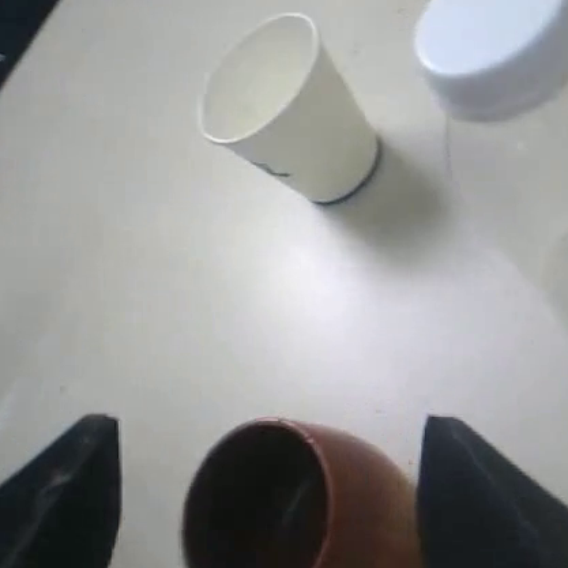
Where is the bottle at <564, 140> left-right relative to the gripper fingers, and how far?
Probably 7.2 cm to the right.
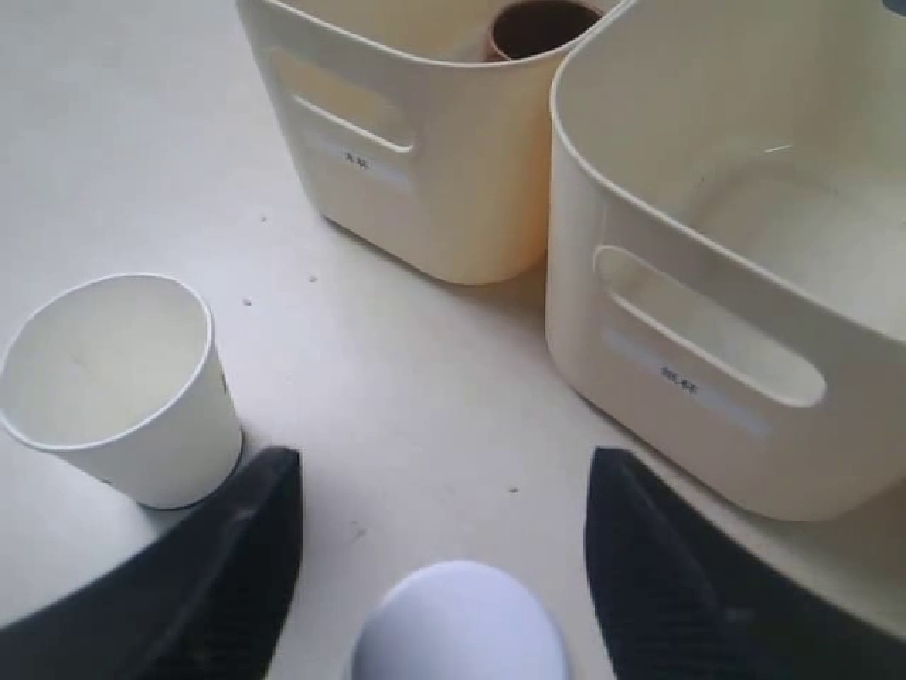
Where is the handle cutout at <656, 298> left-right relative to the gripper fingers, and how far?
Probably 10.8 cm to the right.
